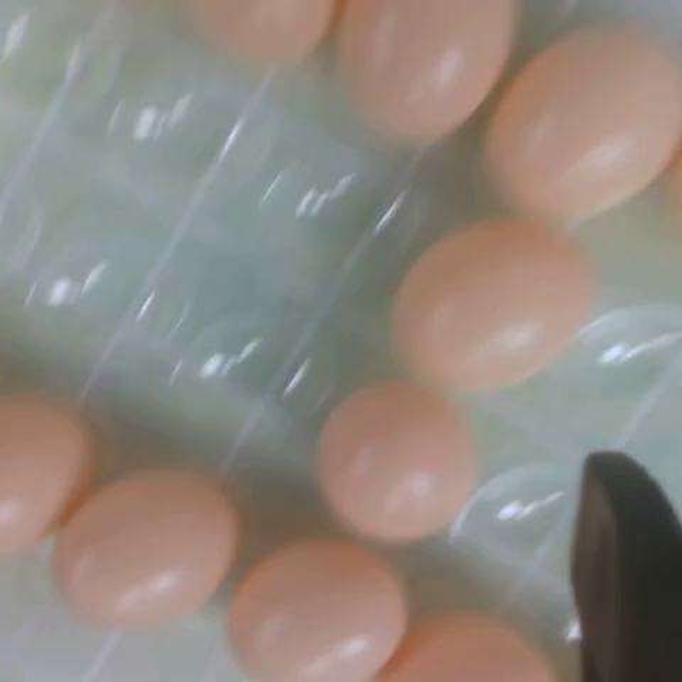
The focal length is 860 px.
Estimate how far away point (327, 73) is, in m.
0.247
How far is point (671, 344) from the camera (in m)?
0.250
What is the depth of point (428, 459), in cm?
22.3
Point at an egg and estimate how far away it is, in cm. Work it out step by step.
Position in the image: (590, 121)
Edges: (512, 201), (666, 47)
Size in pixels = sqrt((666 - 512)^2 + (201 - 47)^2) = 218 px
Physical size: about 5.5 cm
Depth = focal length * physical size / size in pixels = 860 * 5.5 / 218 = 21.7 cm
